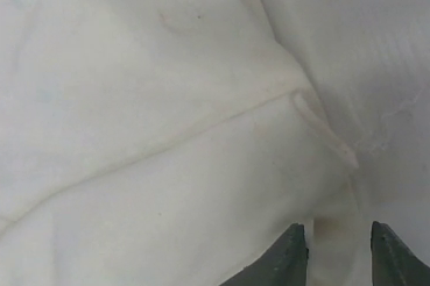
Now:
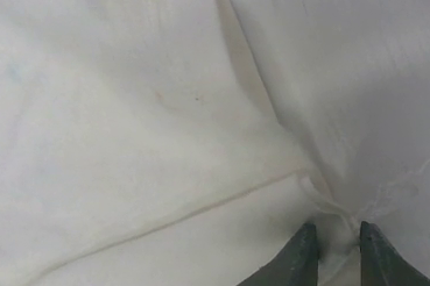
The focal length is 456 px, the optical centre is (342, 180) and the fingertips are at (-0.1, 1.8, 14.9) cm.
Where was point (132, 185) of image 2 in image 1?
[131, 110]
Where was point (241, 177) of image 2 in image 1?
[238, 98]
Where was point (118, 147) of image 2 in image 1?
[118, 71]
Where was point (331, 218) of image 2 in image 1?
[326, 142]
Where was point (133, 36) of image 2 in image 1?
out of view
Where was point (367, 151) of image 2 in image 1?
[364, 78]
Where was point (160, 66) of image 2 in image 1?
out of view
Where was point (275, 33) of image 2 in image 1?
out of view
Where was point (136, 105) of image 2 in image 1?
[138, 27]
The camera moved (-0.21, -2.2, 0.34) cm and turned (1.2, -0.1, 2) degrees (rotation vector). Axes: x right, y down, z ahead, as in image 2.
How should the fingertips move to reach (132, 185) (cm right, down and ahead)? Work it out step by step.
In image 1: (131, 110)
Lens distortion: small
Without the rotation = (131, 110) rotated by (-1.2, 0.1, -2) degrees = (130, 127)
Parallax in y = 127 − 185 = -58 px
Pixels from centre = 127 − 180 = -53 px
Depth = (focal length × move down − pixels from centre × move ahead) / parallax = (456 × (-2.2) − (-53) × 0.34) / (-58) = (-1003.2 − (-18.02)) / (-58) = -985.18 / (-58) = 17.0 cm
Right of the camera = (x − centre x) × depth / focal length = (132 − 342) × 17.0 / 456 = -7.8 cm
Down from the camera = (y − centre y) × depth / focal length = (185 − 180) × 17.0 / 456 = 0.2 cm
From the fingertips = (right, down, depth) − fingertips = (-7.8, 0.2, 17.0) − (-0.1, 1.8, 14.9) = (-7.7, -1.6, 2.1) cm
Between the fingers? no
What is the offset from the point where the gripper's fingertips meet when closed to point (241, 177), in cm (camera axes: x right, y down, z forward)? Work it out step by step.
In image 1: (238, 98)
Lens distortion: small
Without the rotation = (238, 98) rotated by (-1.2, 0.1, -2) degrees = (237, 111)
Parallax in y = 111 − 177 = -66 px
Pixels from centre = 111 − 180 = -69 px
Depth = (focal length × move down − pixels from centre × move ahead) / parallax = (456 × (-2.2) − (-69) × 0.34) / (-66) = (-1003.2 − (-23.46)) / (-66) = -979.74 / (-66) = 14.8 cm
Right of the camera = (x − centre x) × depth / focal length = (241 − 342) × 14.8 / 456 = -3.3 cm
Down from the camera = (y − centre y) × depth / focal length = (177 − 180) × 14.8 / 456 = -0.1 cm
From the fingertips = (right, down, depth) − fingertips = (-3.3, -0.1, 14.8) − (-0.1, 1.8, 14.9) = (-3.2, -1.9, -0.1) cm
Between the fingers? maybe
